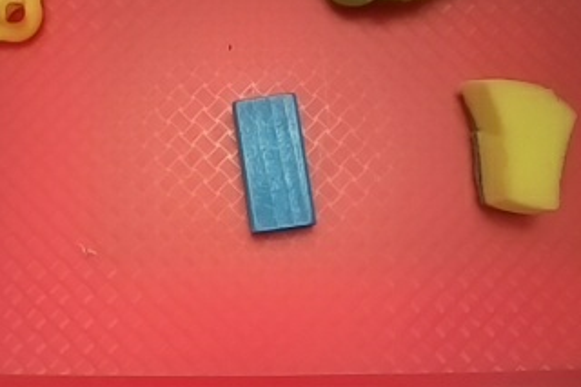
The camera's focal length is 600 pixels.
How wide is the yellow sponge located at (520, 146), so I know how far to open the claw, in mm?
Looks like 39mm.
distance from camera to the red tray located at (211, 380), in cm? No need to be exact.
Roughly 27cm from the viewpoint.
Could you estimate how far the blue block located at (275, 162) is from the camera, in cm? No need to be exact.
27cm.
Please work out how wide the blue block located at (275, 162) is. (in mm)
My estimate is 29mm.
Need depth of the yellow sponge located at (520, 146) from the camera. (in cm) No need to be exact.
About 25cm.
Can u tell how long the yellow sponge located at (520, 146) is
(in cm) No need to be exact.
Roughly 6cm.
